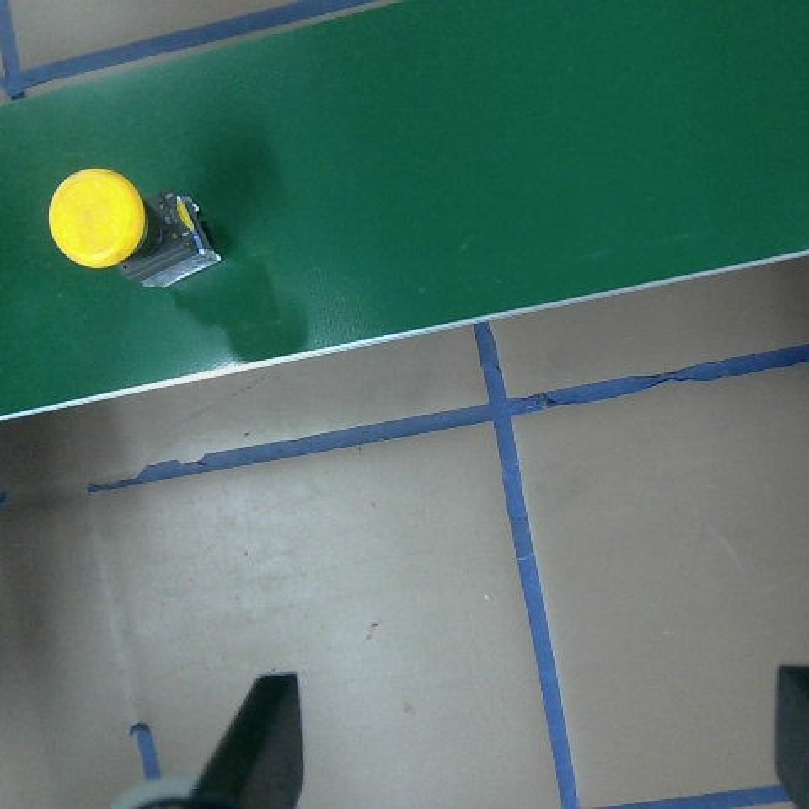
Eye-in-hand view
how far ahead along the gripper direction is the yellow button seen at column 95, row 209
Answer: 6.1 inches
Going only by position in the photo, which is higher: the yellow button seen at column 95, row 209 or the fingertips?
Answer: The yellow button seen at column 95, row 209
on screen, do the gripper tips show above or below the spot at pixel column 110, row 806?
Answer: Above
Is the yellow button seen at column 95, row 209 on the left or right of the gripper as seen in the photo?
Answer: Left
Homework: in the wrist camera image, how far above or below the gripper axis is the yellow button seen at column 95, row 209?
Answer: Up by 4.6 inches
